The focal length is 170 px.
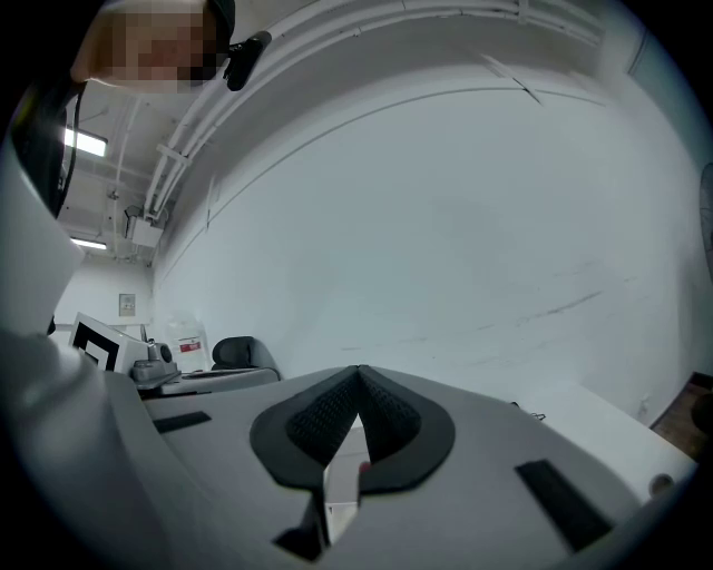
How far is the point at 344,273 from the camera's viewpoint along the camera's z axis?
2.116ft

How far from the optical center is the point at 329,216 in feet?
2.307

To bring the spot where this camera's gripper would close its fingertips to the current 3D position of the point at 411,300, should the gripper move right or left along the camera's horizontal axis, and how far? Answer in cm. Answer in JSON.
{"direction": "right", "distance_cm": 18.8}

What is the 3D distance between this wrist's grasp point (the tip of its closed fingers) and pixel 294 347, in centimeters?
69.8

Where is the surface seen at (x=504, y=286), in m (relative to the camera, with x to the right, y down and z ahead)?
(0.468, 0.012, 0.436)

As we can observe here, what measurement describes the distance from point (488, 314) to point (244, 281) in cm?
117.3

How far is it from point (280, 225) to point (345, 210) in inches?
15.23

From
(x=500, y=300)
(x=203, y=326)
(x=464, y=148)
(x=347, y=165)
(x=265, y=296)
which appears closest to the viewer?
(x=500, y=300)

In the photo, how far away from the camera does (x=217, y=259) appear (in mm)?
1063

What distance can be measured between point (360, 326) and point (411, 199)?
51.0cm

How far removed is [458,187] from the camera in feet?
1.687

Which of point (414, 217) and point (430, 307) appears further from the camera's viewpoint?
point (414, 217)

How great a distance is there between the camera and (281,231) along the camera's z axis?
2.650ft

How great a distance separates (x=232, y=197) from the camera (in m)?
1.100

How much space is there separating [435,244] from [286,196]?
79.5cm

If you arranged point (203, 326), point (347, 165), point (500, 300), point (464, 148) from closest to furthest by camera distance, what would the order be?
point (500, 300) < point (464, 148) < point (347, 165) < point (203, 326)

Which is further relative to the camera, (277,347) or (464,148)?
(277,347)

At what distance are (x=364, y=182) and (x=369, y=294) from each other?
18.84 inches

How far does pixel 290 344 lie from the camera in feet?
2.341

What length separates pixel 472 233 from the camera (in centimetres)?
48.8

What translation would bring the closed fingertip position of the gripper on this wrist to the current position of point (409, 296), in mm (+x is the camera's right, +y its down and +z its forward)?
(181, -7, 441)

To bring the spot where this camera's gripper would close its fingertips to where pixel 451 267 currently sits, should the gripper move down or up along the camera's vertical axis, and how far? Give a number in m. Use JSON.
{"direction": "up", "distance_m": 0.103}

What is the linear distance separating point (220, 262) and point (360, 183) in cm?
113.8

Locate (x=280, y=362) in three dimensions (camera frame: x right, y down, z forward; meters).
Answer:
(-0.373, 0.385, 0.728)

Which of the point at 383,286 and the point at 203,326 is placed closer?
the point at 383,286

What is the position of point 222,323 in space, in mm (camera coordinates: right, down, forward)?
(-930, 278, 958)

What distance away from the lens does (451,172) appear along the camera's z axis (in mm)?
526
